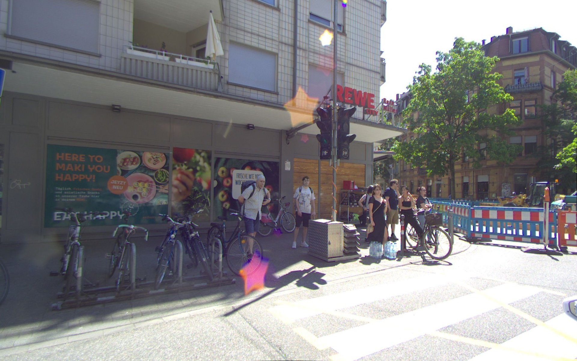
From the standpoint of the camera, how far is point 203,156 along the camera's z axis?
9.08m

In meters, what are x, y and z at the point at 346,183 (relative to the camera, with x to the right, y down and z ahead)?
(2.21, 0.01, 11.65)

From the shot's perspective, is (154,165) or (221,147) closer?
(154,165)

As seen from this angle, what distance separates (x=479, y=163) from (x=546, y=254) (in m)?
24.6

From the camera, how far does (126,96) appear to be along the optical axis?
740cm

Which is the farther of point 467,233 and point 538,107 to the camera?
point 538,107

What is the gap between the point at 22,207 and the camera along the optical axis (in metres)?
6.91

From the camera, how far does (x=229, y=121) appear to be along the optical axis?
31.0 ft

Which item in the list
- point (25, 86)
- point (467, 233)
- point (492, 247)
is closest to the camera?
point (25, 86)

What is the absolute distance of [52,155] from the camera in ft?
23.7

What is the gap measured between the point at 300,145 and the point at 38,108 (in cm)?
746

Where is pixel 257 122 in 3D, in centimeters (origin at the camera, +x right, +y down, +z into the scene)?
(-109, -193, 983)

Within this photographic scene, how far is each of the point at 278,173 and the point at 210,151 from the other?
95.4 inches

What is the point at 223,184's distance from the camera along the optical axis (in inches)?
372

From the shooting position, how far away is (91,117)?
25.0ft

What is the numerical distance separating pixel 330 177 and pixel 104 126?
765cm

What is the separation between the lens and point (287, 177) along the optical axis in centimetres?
1048

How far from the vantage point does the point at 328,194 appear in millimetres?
11573

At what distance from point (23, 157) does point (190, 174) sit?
3.80 m

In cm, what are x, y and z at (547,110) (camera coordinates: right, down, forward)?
(2472, -665, 2848)

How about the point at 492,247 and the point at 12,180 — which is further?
the point at 492,247

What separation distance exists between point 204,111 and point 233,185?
2348 mm

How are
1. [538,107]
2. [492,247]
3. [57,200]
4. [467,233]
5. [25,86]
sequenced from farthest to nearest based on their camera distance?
1. [538,107]
2. [467,233]
3. [492,247]
4. [57,200]
5. [25,86]
